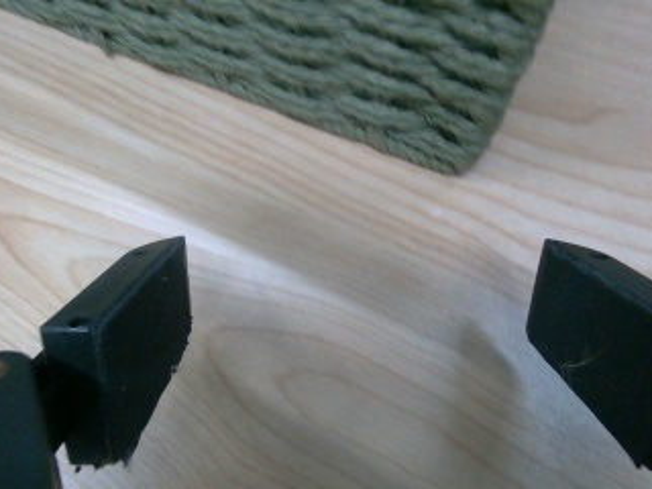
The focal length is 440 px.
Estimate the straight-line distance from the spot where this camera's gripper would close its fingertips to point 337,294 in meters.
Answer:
0.008

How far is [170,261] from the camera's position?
0.084 meters

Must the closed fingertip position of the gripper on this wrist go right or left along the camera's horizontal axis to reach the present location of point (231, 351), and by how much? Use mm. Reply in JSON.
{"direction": "left", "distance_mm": 29}

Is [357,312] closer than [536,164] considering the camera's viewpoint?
Yes

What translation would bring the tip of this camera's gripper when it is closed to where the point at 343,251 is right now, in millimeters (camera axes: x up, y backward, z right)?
(4, -11, -1)

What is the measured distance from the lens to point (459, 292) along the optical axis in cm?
11.7

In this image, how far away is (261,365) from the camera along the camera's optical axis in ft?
0.351

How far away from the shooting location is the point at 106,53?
162mm

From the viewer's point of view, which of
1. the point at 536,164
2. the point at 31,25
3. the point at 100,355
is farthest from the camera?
the point at 31,25

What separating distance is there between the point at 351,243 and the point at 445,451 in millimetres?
56

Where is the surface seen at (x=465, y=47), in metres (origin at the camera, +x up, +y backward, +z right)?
(0.044, -0.100, 0.031)

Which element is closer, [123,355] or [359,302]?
[123,355]

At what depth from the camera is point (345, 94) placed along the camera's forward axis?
0.126m

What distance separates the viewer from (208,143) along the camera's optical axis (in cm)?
14.2

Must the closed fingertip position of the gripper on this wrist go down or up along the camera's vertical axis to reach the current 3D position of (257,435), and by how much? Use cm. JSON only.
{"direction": "down", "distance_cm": 3.6}

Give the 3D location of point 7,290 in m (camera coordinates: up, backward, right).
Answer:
(-0.012, -0.116, -0.085)

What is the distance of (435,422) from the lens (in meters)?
0.101

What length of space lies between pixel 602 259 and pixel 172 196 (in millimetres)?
110

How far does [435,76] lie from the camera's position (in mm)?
109

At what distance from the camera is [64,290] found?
0.379ft

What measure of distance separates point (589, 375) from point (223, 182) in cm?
10.4

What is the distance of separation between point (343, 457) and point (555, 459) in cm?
4.7

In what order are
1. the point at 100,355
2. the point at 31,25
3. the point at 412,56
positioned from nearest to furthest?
the point at 100,355 → the point at 412,56 → the point at 31,25

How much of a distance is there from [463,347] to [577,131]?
8.8 centimetres

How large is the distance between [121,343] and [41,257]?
73 mm

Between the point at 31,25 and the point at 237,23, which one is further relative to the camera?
the point at 31,25

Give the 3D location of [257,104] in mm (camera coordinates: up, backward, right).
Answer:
(47, -149, -23)
